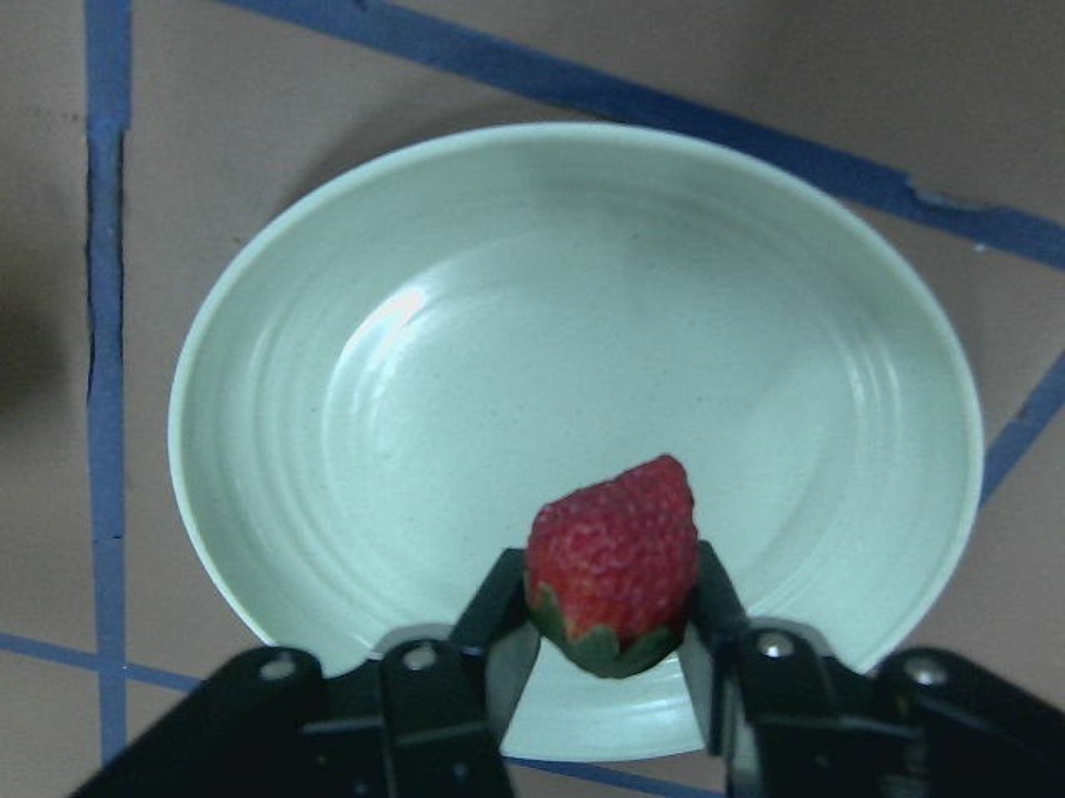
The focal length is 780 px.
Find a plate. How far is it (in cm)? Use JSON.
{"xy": [496, 316], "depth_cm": 18.6}
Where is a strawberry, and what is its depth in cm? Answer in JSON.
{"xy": [611, 552], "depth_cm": 12.8}
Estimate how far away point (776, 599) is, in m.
0.228
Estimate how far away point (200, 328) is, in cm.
17.0
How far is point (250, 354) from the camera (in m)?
0.183
